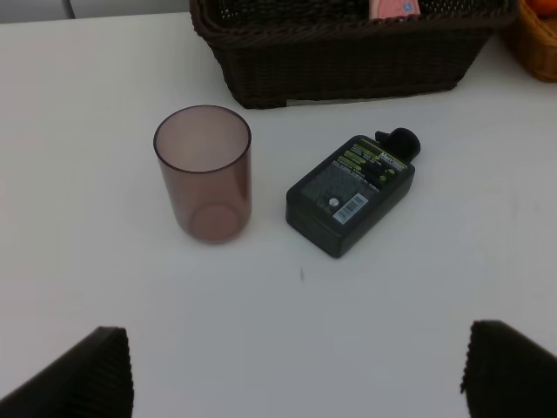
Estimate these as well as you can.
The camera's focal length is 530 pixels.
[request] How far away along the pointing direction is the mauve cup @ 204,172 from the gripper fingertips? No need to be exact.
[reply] 24 cm
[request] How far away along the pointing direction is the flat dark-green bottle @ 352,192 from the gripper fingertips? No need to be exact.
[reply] 30 cm
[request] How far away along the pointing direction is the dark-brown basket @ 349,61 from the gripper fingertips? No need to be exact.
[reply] 41 cm
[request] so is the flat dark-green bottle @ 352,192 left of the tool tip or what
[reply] No
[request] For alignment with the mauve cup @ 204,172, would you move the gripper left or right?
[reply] Left
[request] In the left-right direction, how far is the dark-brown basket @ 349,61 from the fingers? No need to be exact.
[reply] Right 6 cm
